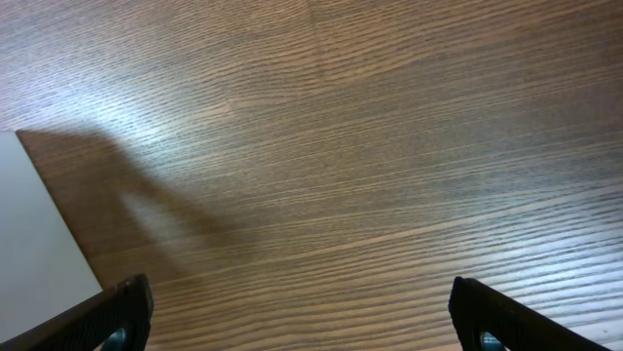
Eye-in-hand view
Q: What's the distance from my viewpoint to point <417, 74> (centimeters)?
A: 22.3 centimeters
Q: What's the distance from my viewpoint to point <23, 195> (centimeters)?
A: 25.1 centimeters
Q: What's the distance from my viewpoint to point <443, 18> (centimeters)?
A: 21.4 centimeters
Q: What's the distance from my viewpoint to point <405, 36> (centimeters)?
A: 21.9 centimeters
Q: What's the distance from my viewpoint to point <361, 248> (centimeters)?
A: 25.2 centimeters
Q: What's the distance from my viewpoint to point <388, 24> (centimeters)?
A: 21.8 centimeters
